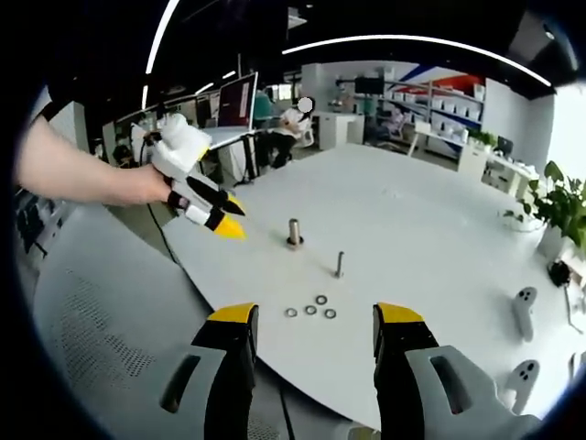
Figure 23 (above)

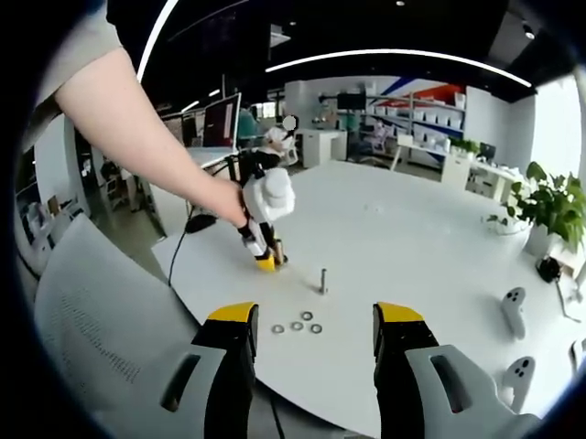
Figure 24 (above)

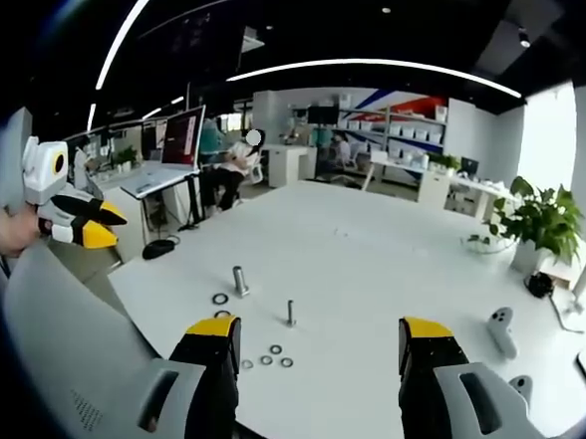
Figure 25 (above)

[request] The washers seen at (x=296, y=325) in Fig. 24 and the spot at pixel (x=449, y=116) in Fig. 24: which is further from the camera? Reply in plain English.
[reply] The spot at pixel (x=449, y=116) in Fig. 24 sits farther back.
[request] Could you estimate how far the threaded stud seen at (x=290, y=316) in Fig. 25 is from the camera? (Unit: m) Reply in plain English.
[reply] Approximately 0.32m.
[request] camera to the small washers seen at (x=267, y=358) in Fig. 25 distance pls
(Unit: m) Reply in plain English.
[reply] It's roughly 0.27m from the lens.
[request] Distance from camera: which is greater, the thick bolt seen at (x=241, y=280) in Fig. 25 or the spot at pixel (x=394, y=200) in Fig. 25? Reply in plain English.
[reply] The farther one is the spot at pixel (x=394, y=200) in Fig. 25.
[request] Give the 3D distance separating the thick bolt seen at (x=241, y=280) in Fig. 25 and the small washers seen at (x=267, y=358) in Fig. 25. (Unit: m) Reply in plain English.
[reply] About 0.16m apart.
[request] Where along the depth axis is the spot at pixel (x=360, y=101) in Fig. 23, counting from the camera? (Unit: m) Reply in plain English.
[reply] I'd estimate 3.85m.
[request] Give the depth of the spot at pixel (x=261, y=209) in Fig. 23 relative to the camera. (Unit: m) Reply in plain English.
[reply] 0.53m, roughly.
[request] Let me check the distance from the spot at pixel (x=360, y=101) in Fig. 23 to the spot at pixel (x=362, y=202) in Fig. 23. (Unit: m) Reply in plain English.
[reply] Around 4.45m.
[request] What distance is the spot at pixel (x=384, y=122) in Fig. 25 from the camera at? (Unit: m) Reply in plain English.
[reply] That's 4.66m.
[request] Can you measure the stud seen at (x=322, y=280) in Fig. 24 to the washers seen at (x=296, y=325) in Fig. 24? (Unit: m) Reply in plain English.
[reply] That's roughly 0.09m.
